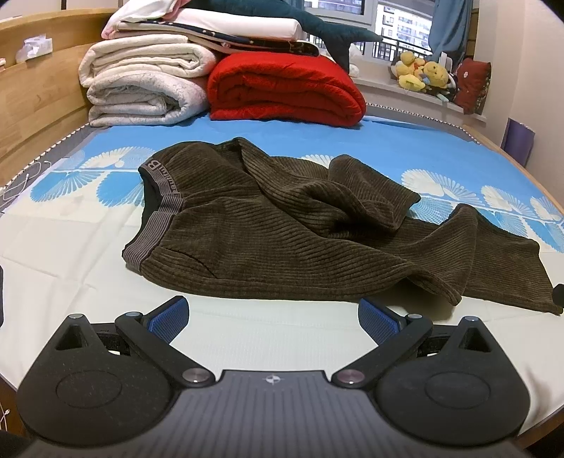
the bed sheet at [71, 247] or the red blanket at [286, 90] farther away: The red blanket.
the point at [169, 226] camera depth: 40.4 centimetres.
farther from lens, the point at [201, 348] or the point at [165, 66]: The point at [165, 66].
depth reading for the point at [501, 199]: 60.3 centimetres.
